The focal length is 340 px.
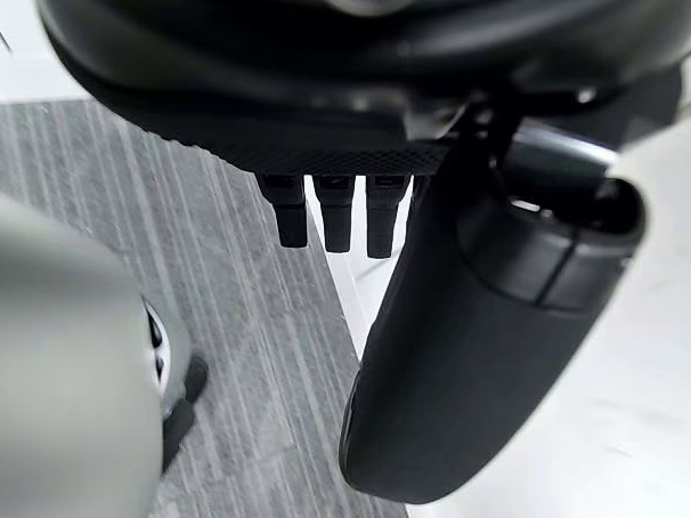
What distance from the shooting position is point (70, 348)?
127mm

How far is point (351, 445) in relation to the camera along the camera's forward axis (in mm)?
70

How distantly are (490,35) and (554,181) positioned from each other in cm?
2.1

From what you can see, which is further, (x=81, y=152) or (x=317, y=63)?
(x=81, y=152)

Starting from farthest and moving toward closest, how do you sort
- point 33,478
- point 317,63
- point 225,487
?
1. point 225,487
2. point 33,478
3. point 317,63

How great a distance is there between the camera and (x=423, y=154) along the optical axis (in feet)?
0.219

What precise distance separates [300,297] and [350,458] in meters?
0.549

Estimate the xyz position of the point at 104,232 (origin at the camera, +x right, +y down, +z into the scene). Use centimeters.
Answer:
(-37.8, -4.1, 55.5)

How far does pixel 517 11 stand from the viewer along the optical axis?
4.2 centimetres

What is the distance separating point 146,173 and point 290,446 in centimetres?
50.9

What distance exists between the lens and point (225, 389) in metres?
0.536

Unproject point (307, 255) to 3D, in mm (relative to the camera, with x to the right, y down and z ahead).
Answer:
(-70, -7, 641)

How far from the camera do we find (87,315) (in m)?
0.141

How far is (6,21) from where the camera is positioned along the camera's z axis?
42.6 cm

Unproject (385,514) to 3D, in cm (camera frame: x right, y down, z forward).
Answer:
(6.7, 42.3, 54.6)

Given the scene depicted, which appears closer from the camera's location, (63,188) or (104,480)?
(104,480)

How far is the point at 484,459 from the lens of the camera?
0.060 metres

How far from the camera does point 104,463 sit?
126 mm

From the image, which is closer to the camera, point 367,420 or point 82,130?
point 367,420

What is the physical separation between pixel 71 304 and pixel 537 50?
0.549 feet

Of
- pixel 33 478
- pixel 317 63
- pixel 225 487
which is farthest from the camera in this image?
pixel 225 487

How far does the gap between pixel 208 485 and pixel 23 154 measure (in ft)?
1.894

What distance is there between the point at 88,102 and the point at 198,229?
282mm
